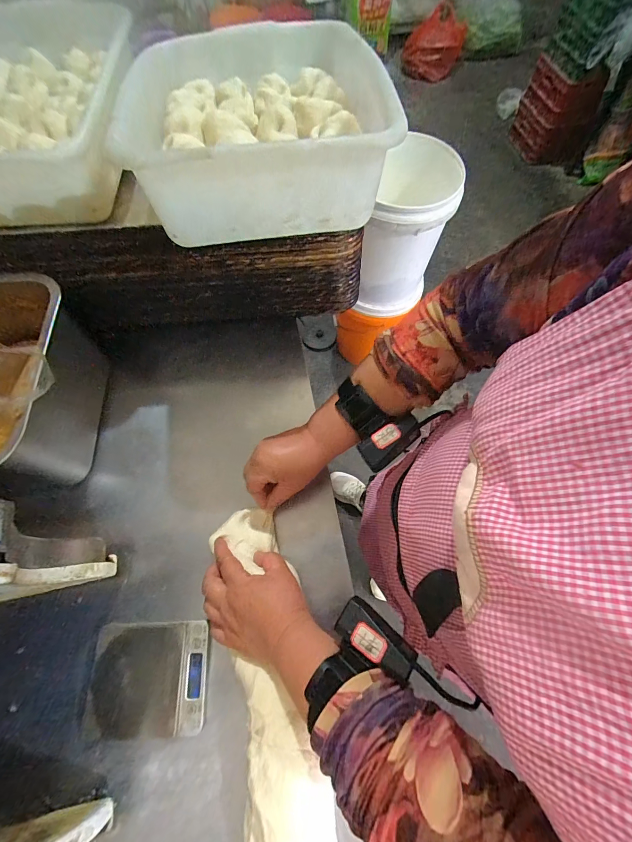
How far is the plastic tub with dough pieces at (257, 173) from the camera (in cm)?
37.0
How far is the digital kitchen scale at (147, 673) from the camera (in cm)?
37.1
